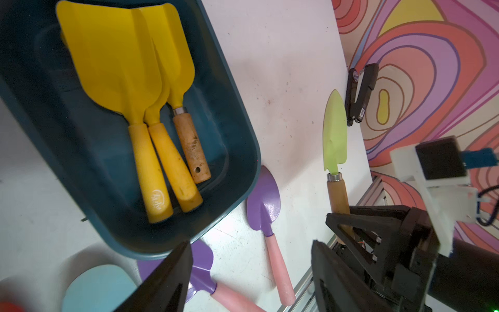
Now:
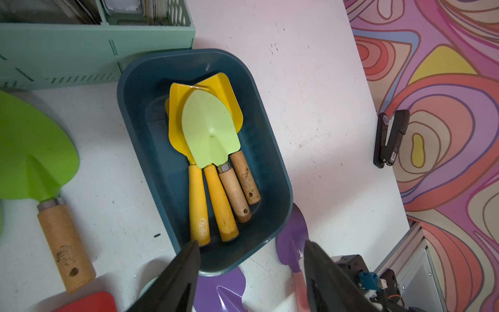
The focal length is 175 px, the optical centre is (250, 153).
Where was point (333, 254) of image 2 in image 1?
[304, 214]
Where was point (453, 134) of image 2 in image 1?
[416, 88]
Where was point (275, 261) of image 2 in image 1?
[245, 228]
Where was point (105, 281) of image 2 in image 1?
[9, 287]
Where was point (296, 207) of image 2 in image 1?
[266, 169]
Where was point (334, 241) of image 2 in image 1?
[305, 201]
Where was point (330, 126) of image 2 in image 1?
[301, 81]
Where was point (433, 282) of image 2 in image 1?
hidden
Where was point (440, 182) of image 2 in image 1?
[400, 136]
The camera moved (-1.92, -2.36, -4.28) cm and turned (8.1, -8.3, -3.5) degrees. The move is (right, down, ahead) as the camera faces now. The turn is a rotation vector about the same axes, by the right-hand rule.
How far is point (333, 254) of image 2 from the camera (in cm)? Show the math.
Match in image 1: (304, 214)
Lens distortion: small, but non-square pixels can throw off triangulation
Estimated depth ≈ 35.9 cm
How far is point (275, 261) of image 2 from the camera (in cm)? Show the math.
Match in image 1: (245, 228)
Lens distortion: small, but non-square pixels can throw off triangulation
Estimated depth ≈ 29.9 cm
